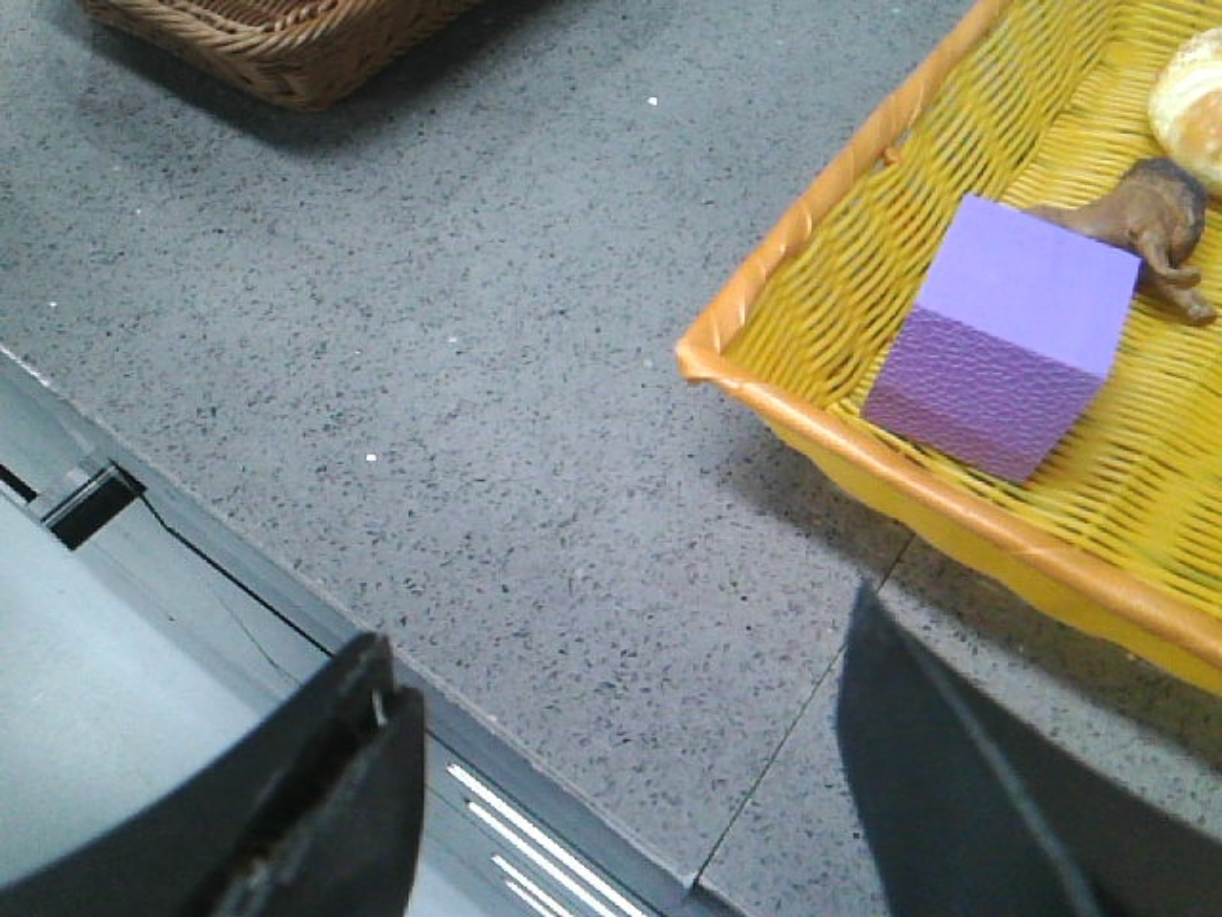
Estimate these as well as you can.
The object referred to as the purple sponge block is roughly 82 mm long.
